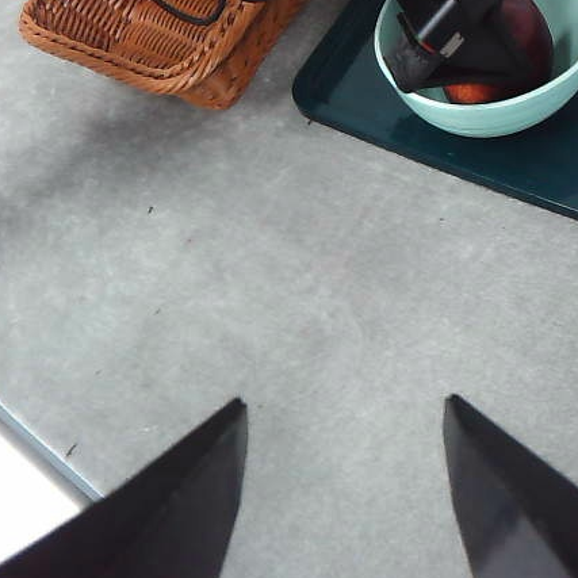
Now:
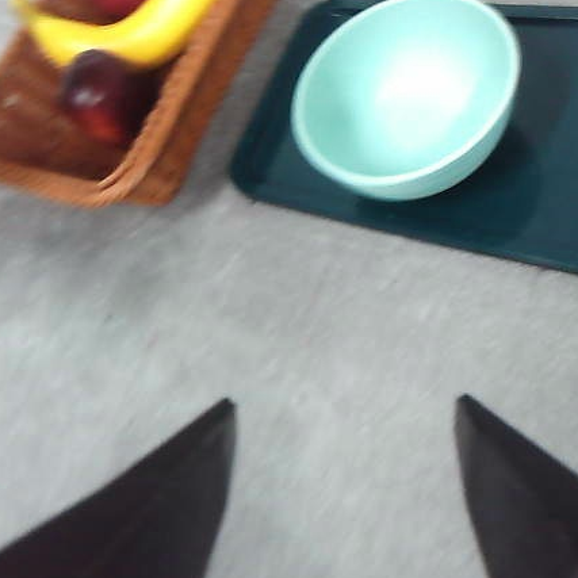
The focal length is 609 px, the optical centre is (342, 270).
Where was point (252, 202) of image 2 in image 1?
[309, 121]
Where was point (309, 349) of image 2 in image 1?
[346, 270]
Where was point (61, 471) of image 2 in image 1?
[82, 346]
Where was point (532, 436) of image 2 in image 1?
[556, 384]
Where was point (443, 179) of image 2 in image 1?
[515, 119]
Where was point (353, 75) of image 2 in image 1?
hidden
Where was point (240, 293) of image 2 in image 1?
[285, 205]
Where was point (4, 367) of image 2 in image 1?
[40, 240]
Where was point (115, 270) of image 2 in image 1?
[164, 165]
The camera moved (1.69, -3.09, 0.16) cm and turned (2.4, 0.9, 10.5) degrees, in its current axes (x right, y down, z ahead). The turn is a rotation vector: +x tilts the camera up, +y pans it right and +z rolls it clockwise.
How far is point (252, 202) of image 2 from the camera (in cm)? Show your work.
Match in image 1: (309, 121)
Lens distortion: small
Without the rotation = (309, 121) rotated by (-2.4, -0.9, -10.5) degrees = (276, 157)
Parallax in y = 157 - 202 = -45 px
Pixels from centre = 157 - 270 = -113 px
Depth = (focal length · move down - pixels from centre · move ahead) / parallax = (609 · (-3.09) - (-113) · 0.16) / (-45) = (-1881.81 - (-18.08)) / (-45) = -1863.73 / (-45) = 41.4 cm
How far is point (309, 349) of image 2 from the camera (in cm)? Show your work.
Match in image 1: (346, 270)
Lens distortion: small
Without the rotation = (346, 270) rotated by (-2.4, -0.9, -10.5) degrees = (339, 296)
Parallax in y = 296 - 349 = -53 px
Pixels from centre = 296 - 270 = 26 px
Depth = (focal length · move down - pixels from centre · move ahead) / parallax = (609 · (-3.09) - 26 · 0.16) / (-53) = (-1881.81 - 4.16) / (-53) = -1885.97 / (-53) = 35.6 cm
